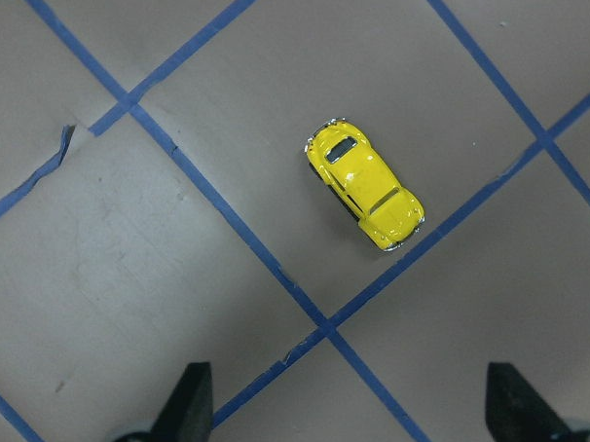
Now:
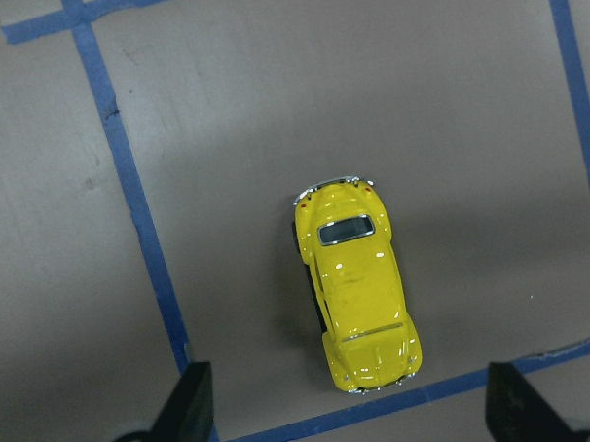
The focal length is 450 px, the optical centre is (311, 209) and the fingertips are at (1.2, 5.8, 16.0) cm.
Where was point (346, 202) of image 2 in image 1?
[333, 135]
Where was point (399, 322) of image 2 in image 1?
[396, 188]
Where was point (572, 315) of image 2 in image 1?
[505, 143]
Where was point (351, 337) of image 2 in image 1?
[373, 209]
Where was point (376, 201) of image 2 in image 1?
[351, 127]
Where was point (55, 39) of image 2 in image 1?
[122, 121]
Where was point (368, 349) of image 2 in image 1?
[387, 214]
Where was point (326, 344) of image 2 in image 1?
[362, 225]
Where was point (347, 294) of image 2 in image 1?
[358, 183]
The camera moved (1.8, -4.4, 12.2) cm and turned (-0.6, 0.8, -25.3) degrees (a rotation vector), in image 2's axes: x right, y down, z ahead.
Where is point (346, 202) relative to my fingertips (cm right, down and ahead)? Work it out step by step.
Match in image 1: (333, 135)
Lens distortion: small
Corrected for the turn = (333, 135) rotated by (0.6, -0.8, 25.3) degrees = (357, 146)
Disparity in y = 146 - 202 = -56 px
Pixels from centre = 146 - 209 = -63 px
Depth = (focal length * move down - pixels from centre * move ahead) / disparity = (450 * (-4.4) - (-63) * 12.2) / (-56) = (-1980 - (-768.6)) / (-56) = -1211.4 / (-56) = 21.6 cm
Right of the camera = (x - centre x) * depth / focal length = (346 - 311) * 21.6 / 450 = 1.7 cm
Down from the camera = (y - centre y) * depth / focal length = (202 - 209) * 21.6 / 450 = -0.3 cm
From the fingertips = (right, down, depth) - fingertips = (1.7, -0.3, 21.6) - (1.2, 5.8, 16.0) = (0.5, -6.1, 5.6) cm
Would closing now pinch that exact spot? no
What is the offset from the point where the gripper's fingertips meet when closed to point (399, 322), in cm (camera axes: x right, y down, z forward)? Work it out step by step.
Match in image 1: (396, 188)
Lens distortion: small
Corrected for the turn = (396, 188) rotated by (0.6, -0.8, 25.3) degrees = (392, 220)
Disparity in y = 220 - 322 = -102 px
Pixels from centre = 220 - 209 = 11 px
Depth = (focal length * move down - pixels from centre * move ahead) / disparity = (450 * (-4.4) - 11 * 12.2) / (-102) = (-1980 - 134.2) / (-102) = -2114.2 / (-102) = 20.7 cm
Right of the camera = (x - centre x) * depth / focal length = (399 - 311) * 20.7 / 450 = 4.0 cm
Down from the camera = (y - centre y) * depth / focal length = (322 - 209) * 20.7 / 450 = 5.2 cm
From the fingertips = (right, down, depth) - fingertips = (4.0, 5.2, 20.7) - (1.2, 5.8, 16.0) = (2.8, -0.6, 4.7) cm
Would closing now pinch that exact spot? no
